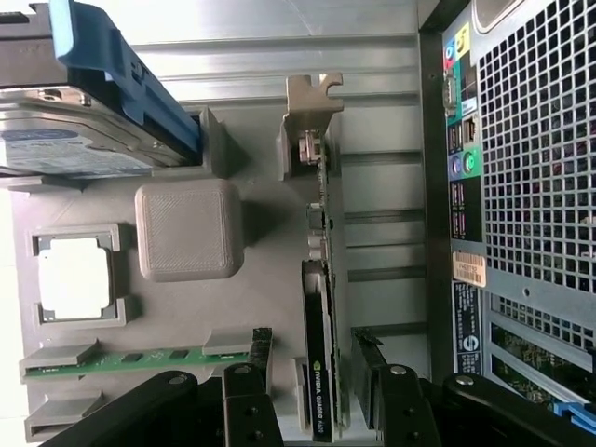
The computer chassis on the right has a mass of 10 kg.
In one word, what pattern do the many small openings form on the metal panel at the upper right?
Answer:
Grid
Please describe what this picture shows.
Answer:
The picture shows a black gripper positioned around an upright NVIDIA Quadro graphics card, with a hard drive, a processor and a green circuit board on a grey tray to the left and a computer chassis to the right.
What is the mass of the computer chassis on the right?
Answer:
The computer chassis has a mass of 10 kg.
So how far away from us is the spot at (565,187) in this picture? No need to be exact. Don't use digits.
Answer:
One hundred forty millimetres
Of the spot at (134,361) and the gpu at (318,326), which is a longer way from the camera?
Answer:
The spot at (134,361)
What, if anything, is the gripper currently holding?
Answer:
Nothing; its jaws are open.
